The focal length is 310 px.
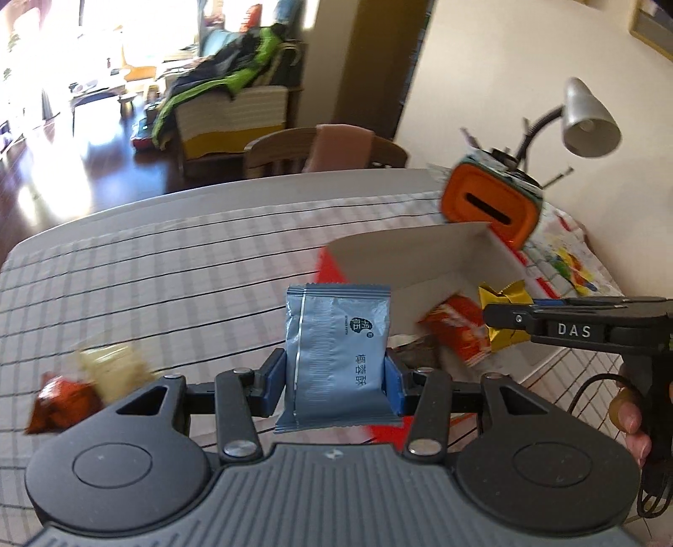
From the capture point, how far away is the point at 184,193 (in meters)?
0.529

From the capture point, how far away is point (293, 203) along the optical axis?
1.833 ft

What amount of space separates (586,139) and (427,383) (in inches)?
27.71

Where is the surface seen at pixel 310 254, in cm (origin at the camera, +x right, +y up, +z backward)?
(-3.5, 4.1, -47.6)

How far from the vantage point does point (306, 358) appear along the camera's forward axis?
14.0 centimetres

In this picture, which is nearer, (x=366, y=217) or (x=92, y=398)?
(x=92, y=398)

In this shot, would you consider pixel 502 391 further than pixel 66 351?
No

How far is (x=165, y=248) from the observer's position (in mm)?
430

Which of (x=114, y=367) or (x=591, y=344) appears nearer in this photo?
(x=591, y=344)

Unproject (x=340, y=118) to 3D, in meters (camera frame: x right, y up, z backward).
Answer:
(0.053, 1.266, -2.214)

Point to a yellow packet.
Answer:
[501,295]

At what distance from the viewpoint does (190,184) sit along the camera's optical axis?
1885 mm

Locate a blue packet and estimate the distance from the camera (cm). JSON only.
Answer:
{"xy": [337, 358], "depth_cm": 14.0}

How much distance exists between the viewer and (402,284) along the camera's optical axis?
45.0 centimetres

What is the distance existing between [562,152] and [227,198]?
912 mm

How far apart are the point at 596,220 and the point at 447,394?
0.942 metres

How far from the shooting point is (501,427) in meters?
0.062

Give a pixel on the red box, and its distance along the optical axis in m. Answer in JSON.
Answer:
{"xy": [425, 269], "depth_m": 0.453}

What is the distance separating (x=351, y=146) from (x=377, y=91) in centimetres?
188.3

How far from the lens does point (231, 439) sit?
6.3cm
